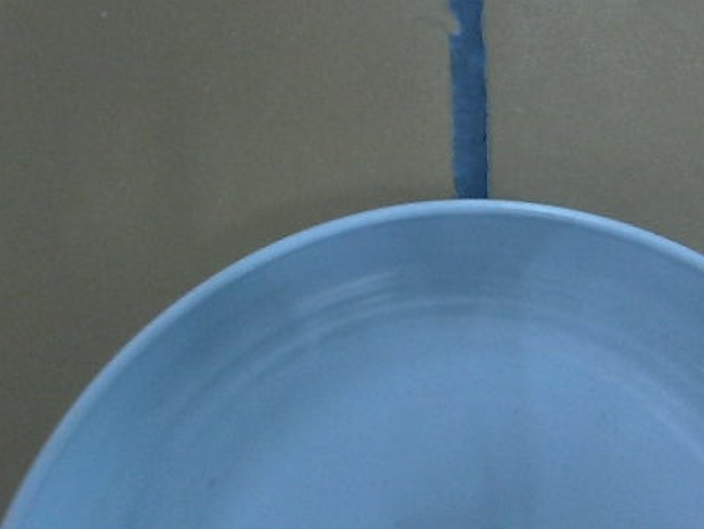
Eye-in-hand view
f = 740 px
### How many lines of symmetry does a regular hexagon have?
A regular hexagon has six lines of symmetry.

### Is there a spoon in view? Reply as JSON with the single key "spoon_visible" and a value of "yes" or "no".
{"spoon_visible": "no"}

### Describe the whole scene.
A light blue, round plate or shallow bowl with a raised rim fills the lower part of the view, cut off by the photo's edges. It sits on a plain brownish surface. A narrow, darker blue strip with uneven edges runs from the top of the photo down to the rim.

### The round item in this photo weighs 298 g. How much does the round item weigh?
298 g

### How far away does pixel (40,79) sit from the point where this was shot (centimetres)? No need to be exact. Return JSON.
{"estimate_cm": 20}

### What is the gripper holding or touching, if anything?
No gripper fingers are visible, and nothing appears to be held.

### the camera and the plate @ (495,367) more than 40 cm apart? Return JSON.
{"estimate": false}

